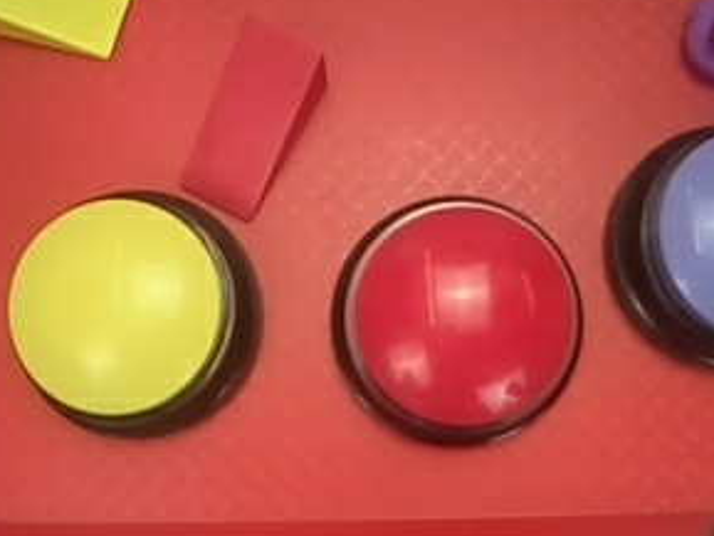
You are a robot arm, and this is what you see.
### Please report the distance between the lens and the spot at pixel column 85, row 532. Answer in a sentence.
In camera coordinates, the spot at pixel column 85, row 532 has a depth of 11.2 inches.

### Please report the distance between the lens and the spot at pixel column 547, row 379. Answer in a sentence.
In camera coordinates, the spot at pixel column 547, row 379 has a depth of 10.5 inches.

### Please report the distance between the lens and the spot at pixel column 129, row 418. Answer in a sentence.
In camera coordinates, the spot at pixel column 129, row 418 has a depth of 10.6 inches.

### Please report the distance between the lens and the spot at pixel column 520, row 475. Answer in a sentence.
In camera coordinates, the spot at pixel column 520, row 475 has a depth of 11.1 inches.

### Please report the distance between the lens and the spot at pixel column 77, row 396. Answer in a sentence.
In camera coordinates, the spot at pixel column 77, row 396 has a depth of 10.5 inches.

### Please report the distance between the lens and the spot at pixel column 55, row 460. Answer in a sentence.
In camera coordinates, the spot at pixel column 55, row 460 has a depth of 11.4 inches.

